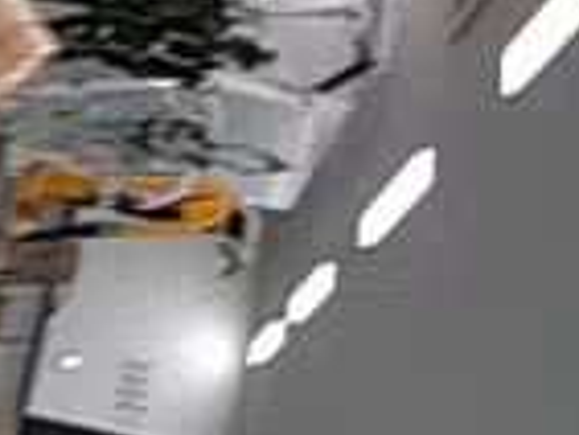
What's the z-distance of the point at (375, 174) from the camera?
about 694 cm
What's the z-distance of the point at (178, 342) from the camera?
about 1014 cm
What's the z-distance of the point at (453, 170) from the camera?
about 530 cm
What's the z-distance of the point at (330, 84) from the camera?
about 347 cm
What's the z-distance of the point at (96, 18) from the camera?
about 315 cm
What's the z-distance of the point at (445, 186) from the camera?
about 540 cm
